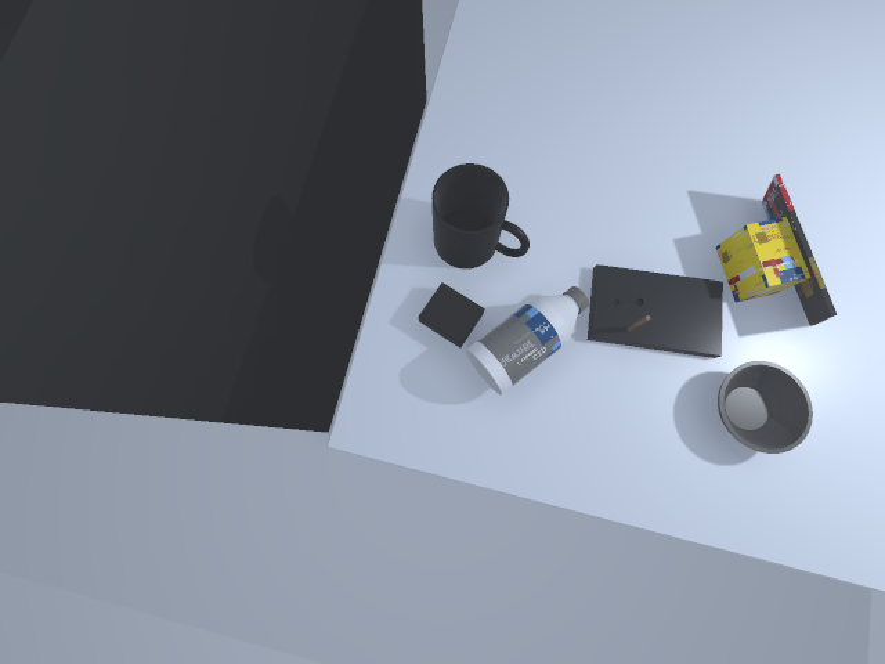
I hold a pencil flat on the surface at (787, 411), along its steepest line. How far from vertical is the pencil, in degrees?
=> 35°
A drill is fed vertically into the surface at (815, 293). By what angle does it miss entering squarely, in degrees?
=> 66°
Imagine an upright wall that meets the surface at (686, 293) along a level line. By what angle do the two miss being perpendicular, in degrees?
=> 0°
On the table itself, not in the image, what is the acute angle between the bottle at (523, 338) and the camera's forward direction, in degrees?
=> 52°
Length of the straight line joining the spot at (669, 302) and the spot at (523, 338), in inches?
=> 8 inches
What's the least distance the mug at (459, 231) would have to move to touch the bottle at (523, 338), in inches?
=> 2 inches
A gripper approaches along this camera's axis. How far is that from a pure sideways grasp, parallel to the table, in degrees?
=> 77°
